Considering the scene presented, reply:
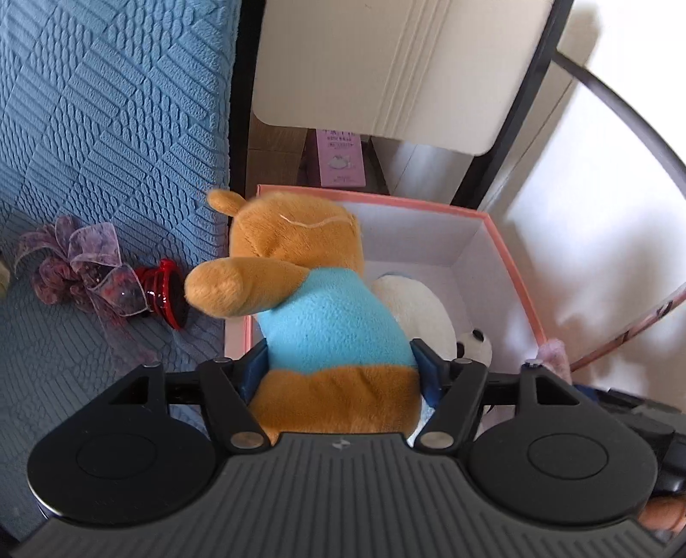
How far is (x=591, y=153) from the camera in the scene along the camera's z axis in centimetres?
32.9

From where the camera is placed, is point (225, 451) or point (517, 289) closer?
point (225, 451)

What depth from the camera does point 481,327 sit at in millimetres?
425

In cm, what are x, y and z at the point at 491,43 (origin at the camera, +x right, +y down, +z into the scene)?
(17.9, -27.6, 28.2)

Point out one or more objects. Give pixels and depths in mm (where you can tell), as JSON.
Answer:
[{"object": "white plush", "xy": [420, 309]}, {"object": "white panel", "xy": [386, 65], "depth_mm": 295}, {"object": "purple ribbon bow", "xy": [82, 266], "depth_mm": 291}, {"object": "brown plush bear", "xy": [309, 301]}, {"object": "pink-rimmed box", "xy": [510, 275], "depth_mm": 377}, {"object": "pink carton", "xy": [339, 159], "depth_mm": 1009}]

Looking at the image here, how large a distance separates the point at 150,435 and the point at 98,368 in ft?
1.12

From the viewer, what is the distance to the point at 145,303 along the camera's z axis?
1.043 feet

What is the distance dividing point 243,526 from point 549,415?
2.77 inches

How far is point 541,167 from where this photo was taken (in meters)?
0.43

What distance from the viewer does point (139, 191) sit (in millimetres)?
273

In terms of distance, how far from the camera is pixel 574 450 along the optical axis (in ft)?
0.15

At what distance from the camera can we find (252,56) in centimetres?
25.2

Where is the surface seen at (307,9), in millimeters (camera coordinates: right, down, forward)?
(-34, -253, 230)

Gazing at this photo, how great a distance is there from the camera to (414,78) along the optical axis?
31.2 cm

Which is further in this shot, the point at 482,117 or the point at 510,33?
the point at 482,117

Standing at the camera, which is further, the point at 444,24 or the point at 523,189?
the point at 523,189

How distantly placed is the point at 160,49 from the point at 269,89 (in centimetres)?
13.5

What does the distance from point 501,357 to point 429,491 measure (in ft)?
1.29
